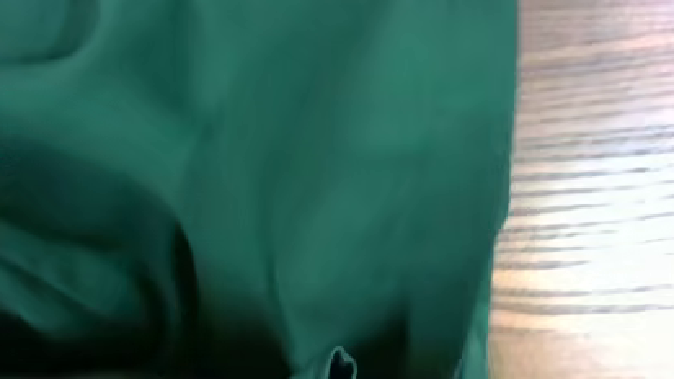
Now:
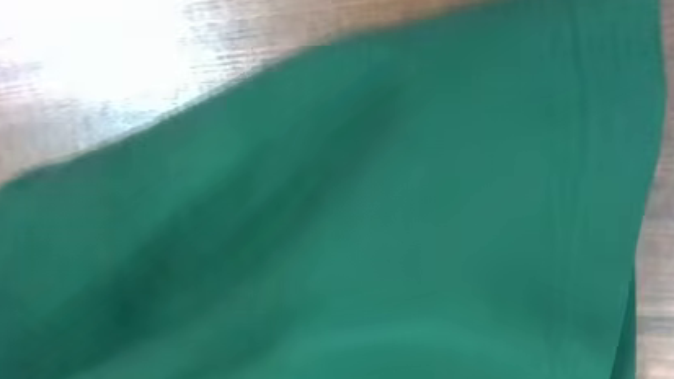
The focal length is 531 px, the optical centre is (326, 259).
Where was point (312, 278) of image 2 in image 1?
[231, 70]
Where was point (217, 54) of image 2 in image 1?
out of view
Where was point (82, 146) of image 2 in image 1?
out of view
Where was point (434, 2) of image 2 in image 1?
out of view
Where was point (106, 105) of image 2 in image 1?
out of view
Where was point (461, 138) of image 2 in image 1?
out of view
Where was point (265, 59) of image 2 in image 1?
out of view
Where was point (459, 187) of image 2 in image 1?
out of view
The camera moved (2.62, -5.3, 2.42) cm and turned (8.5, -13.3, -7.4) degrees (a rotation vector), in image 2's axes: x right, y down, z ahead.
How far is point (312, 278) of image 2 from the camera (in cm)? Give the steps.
Match in image 1: (231, 70)
Lens distortion: small
Corrected for the turn = (231, 70) rotated by (-8.5, 13.3, 7.4) degrees = (375, 154)
Parallax in y = 154 − 278 = -124 px
Pixels from centre = 154 − 259 = -105 px
Depth = (focal length × move down − pixels from centre × move ahead) ÷ parallax = (531 × (-5.3) − (-105) × 2.42) ÷ (-124) = (-2814.3 − (-254.1)) ÷ (-124) = -2560.2 ÷ (-124) = 20.6 cm
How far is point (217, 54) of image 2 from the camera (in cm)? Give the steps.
Match in image 1: out of view, so can't triangulate
Depth by eye ≈ 19.1 cm
